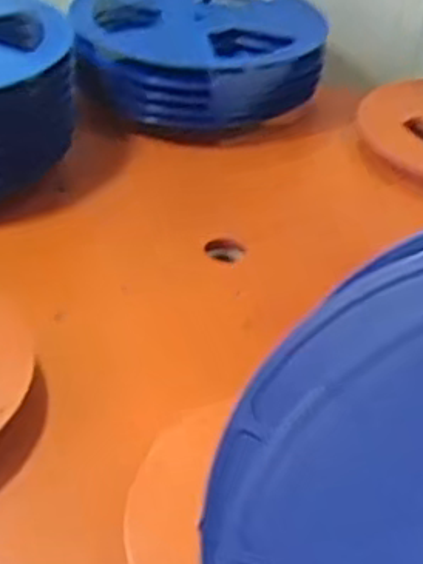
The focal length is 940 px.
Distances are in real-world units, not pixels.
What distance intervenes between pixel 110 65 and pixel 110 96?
32 millimetres

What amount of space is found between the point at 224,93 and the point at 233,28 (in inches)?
3.94

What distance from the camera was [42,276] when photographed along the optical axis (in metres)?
0.854

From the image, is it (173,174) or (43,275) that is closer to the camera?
(43,275)

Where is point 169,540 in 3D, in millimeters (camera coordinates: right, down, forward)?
(-27, 167, 599)

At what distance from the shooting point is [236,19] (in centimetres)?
110.2

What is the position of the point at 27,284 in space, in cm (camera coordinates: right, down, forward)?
(-16.7, 0.2, 84.2)

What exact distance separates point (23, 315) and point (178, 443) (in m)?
0.219

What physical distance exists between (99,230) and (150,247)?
0.172 feet

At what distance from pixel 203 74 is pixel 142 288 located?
0.894 ft

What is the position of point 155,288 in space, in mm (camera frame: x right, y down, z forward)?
(-53, 7, 883)

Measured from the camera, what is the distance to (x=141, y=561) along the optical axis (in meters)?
0.584

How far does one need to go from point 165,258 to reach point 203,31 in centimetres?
32.2

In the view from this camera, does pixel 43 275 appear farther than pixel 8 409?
Yes

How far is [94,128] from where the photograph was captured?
101.7cm

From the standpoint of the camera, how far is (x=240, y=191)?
1.003 meters

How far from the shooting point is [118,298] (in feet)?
2.849

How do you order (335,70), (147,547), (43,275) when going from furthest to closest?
(335,70), (43,275), (147,547)

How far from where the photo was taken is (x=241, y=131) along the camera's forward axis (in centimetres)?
107.7

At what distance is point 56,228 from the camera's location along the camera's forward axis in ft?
2.944

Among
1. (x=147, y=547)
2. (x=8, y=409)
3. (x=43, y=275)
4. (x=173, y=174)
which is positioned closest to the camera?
(x=147, y=547)

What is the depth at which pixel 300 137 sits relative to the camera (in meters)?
1.104

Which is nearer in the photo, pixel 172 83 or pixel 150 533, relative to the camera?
pixel 150 533
